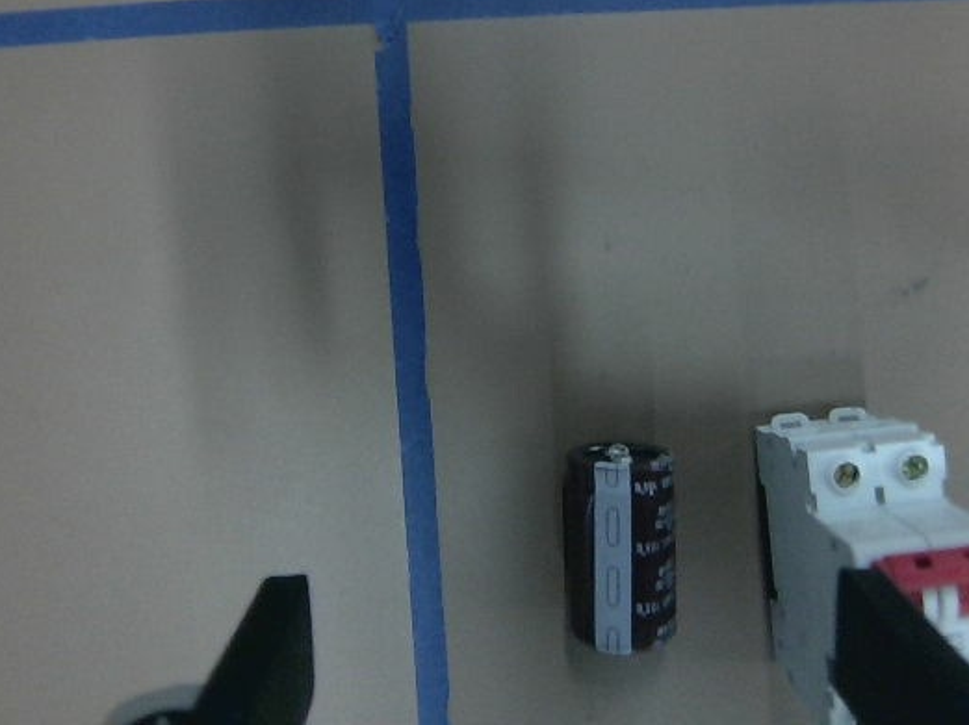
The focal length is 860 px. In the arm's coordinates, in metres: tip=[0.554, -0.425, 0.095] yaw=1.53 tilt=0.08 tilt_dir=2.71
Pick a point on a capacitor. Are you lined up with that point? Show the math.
Capacitor: at (619, 484)
Going straight down, the gripper lands at: (529, 463)
Offset right in the picture ≈ 0.022 m
Offset up in the picture ≈ 0.001 m
Picture right, in the arm's axes = (cos(yaw), sin(yaw)) = (cos(1.53), sin(1.53)) = (0.041, 0.999)
Picture up, in the arm's axes = (-sin(yaw), cos(yaw)) = (-0.999, 0.041)
Move = offset right · picture right + offset up · picture up = 0.022 · (0.041, 0.999) + 0.001 · (-0.999, 0.041) = (0.000, 0.022) m
New position = tip + move = (0.554, -0.425) + (0.000, 0.022) = (0.554, -0.403) m
Distance to move = √(0.000² + 0.022²) = 0.022 m
Lined up (within 0.02 m)? 0.022 ≥ 0.02, so no
